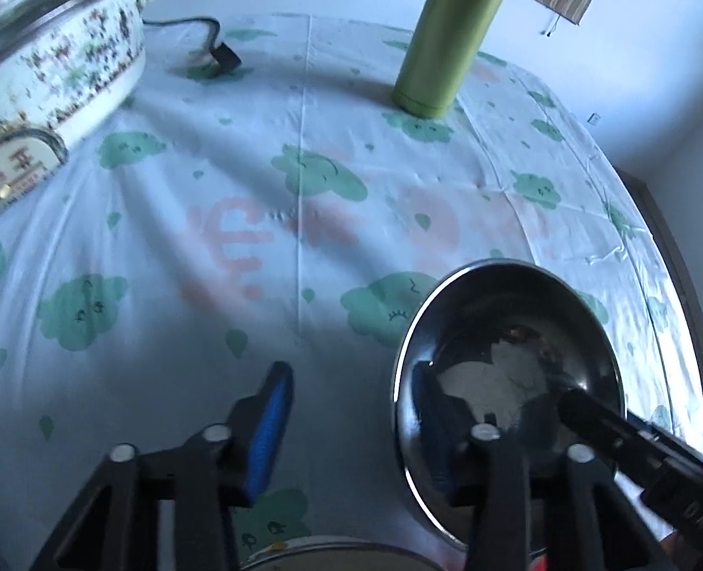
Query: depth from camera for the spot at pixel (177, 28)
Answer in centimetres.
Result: 30.6 cm.
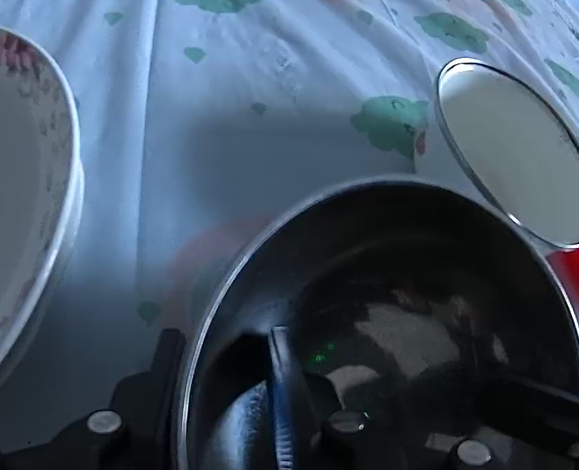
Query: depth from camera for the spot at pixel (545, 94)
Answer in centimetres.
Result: 30.0 cm.
